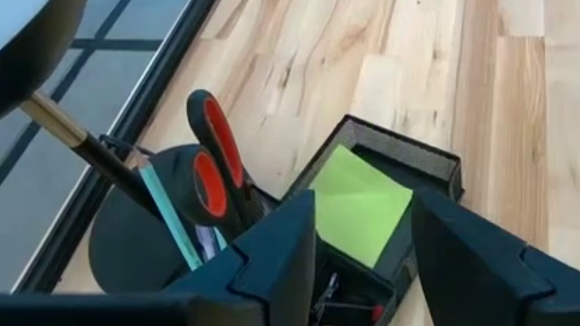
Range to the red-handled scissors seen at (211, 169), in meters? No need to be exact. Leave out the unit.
0.23
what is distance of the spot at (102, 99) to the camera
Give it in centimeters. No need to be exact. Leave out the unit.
191
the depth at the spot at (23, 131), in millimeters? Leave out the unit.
1943
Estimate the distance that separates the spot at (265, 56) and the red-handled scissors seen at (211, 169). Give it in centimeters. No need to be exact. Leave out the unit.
31
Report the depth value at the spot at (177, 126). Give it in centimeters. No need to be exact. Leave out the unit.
49
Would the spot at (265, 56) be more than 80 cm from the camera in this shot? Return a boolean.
false
